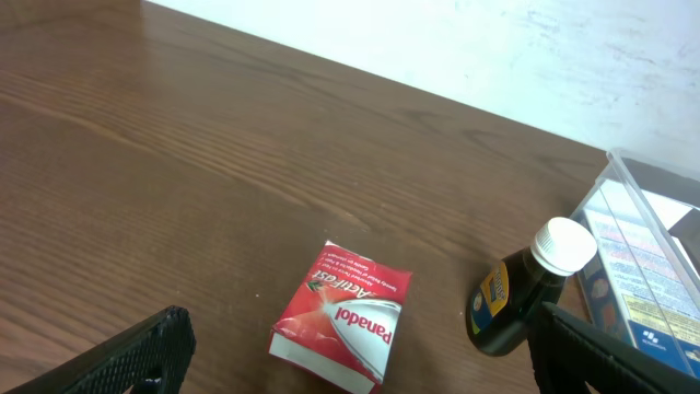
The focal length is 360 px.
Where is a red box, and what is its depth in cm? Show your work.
Location: (334, 328)
Opposite edges: (292, 299), (392, 337)
Apparent span = √((392 - 292)² + (337 - 299)²) = 107 px
Actual span ≈ 6.7 cm
Depth = focal length × actual span / apparent span = 360 × 6.7 / 107 = 22.5 cm
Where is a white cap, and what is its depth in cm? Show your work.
Location: (564, 247)
Opposite edges: (543, 226), (582, 266)
Apparent span = √((582 - 543)² + (266 - 226)²) = 56 px
Actual span ≈ 3.0 cm
Depth = focal length × actual span / apparent span = 360 × 3.0 / 56 = 19.3 cm
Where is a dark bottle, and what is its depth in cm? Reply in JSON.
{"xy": [523, 284], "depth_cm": 22.3}
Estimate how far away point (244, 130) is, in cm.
40.4
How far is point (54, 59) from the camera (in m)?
0.431
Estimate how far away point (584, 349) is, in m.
0.072
